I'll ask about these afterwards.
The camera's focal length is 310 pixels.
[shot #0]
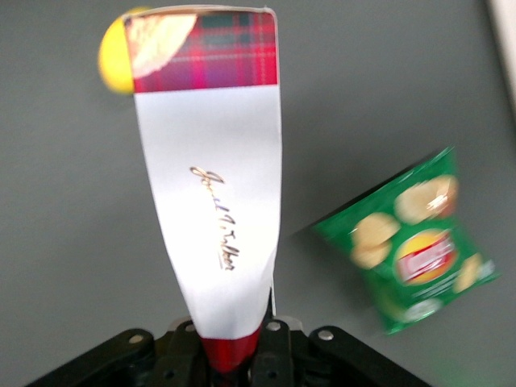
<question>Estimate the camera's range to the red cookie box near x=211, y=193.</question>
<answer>9.1 centimetres.</answer>
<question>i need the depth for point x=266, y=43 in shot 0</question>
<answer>8.3 centimetres.</answer>
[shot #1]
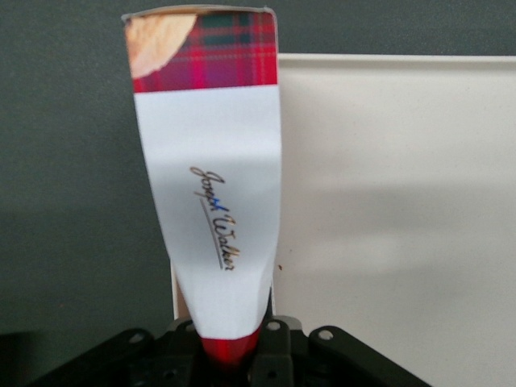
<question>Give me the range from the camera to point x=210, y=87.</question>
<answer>8.6 centimetres.</answer>
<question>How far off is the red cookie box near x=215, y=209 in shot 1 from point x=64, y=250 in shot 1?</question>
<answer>15.5 centimetres.</answer>
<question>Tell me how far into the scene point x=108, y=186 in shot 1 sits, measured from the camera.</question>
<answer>19.3 centimetres.</answer>
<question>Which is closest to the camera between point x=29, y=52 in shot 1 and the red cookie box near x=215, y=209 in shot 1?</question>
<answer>The red cookie box near x=215, y=209 in shot 1.</answer>
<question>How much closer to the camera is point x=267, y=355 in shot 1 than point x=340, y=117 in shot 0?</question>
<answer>26.9 centimetres.</answer>
